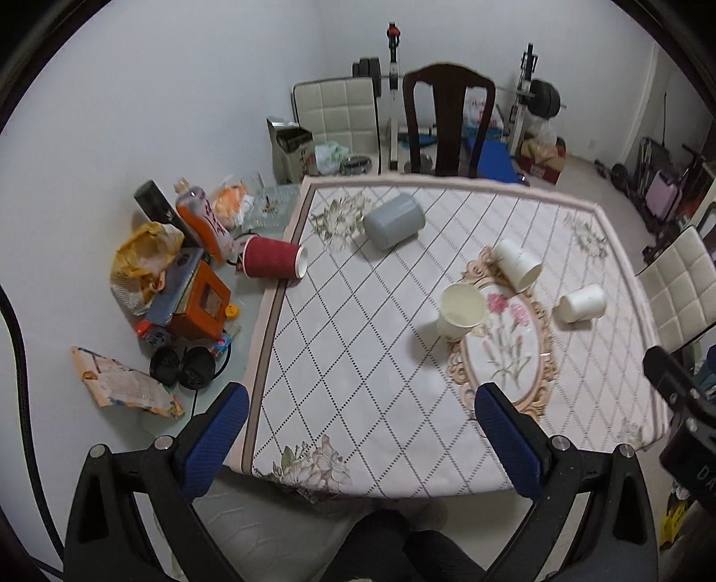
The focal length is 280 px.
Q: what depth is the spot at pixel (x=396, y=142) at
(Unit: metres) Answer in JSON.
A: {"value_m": 1.958}
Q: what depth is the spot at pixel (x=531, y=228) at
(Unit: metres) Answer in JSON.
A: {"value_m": 0.556}
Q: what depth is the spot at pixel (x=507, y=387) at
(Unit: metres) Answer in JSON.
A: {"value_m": 0.396}
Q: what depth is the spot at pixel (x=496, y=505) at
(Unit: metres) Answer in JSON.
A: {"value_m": 0.788}
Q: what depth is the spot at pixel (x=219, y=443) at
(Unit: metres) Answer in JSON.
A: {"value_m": 0.081}
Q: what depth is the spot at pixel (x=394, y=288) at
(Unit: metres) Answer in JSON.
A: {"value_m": 0.509}
